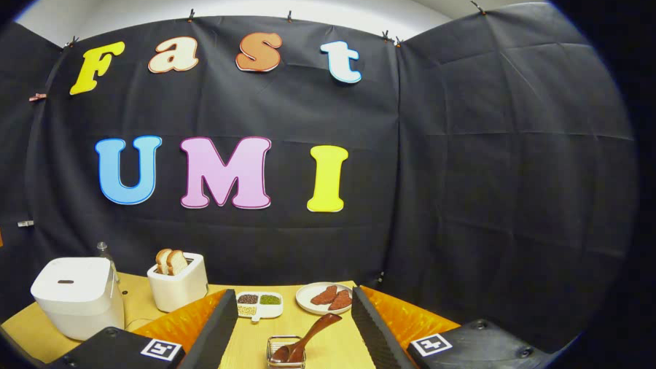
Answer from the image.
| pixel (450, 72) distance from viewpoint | 0.868 meters. |
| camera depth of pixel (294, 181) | 0.953 meters. |
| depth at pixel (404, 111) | 1.124 meters. |
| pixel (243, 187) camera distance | 0.880 meters. |
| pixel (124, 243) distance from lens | 0.679 meters. |
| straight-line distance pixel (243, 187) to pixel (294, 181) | 0.210 meters. |
